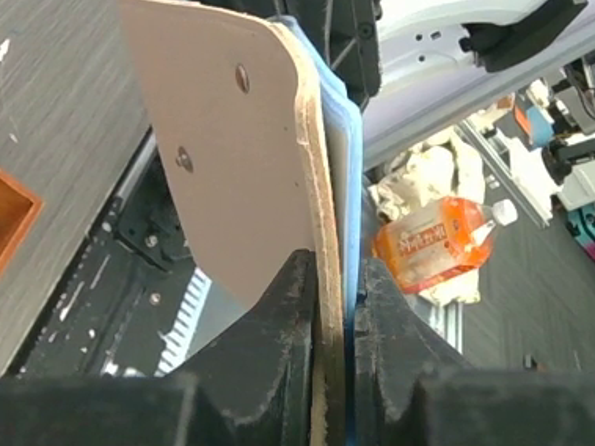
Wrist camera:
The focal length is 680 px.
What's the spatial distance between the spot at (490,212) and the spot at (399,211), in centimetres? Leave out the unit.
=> 15.0
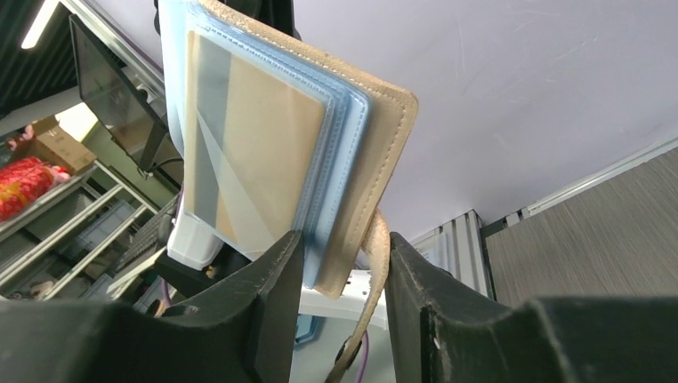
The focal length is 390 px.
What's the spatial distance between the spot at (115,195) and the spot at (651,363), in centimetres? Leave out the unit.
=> 463.3
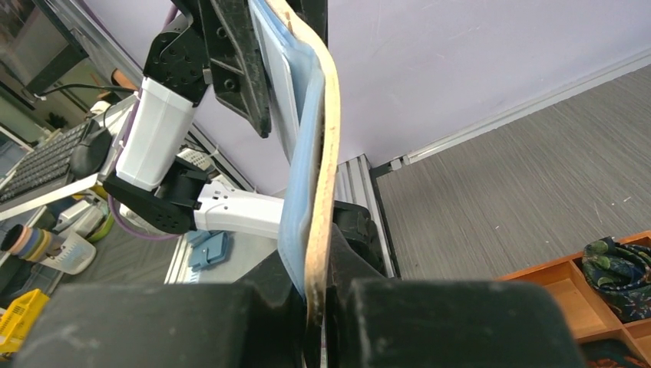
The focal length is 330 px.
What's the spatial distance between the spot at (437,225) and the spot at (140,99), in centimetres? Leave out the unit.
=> 48.0
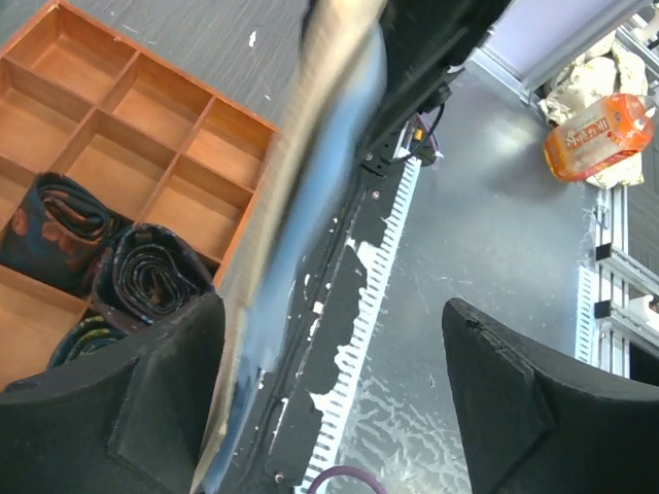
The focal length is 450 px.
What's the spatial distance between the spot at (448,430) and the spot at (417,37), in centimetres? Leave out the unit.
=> 49.8
